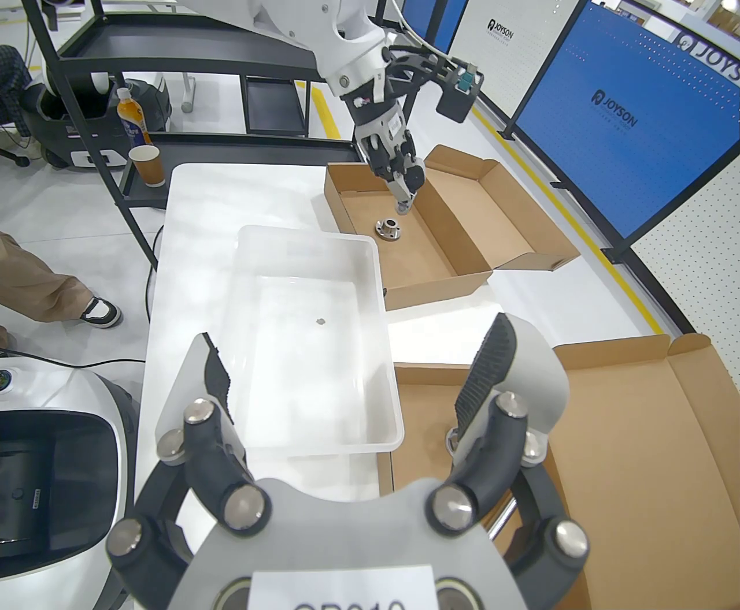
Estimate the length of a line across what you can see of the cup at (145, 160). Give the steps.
Real size: about 11.7 cm
Endpoints: (142, 145), (151, 186)
Apparent size = sqrt((151 - 142)^2 + (186 - 145)^2) = 42 px
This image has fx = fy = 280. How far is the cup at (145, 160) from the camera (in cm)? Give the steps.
Distance = focal length * real size / apparent size = 280 * 11.7 / 42 = 78.0 cm
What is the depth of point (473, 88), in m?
0.287
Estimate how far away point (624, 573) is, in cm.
25.2
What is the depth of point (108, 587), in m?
0.411
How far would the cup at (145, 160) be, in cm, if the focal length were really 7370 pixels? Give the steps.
Distance = focal length * real size / apparent size = 7370 * 11.7 / 42 = 2053.1 cm
